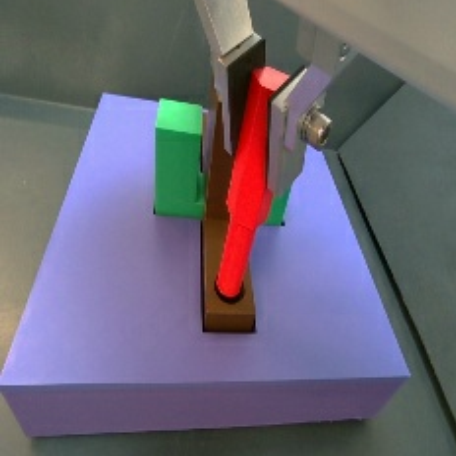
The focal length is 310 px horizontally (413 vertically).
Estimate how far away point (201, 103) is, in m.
0.408
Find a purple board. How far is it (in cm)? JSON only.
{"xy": [109, 339], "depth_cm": 16.8}
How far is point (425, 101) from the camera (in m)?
0.381
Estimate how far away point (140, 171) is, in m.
0.253
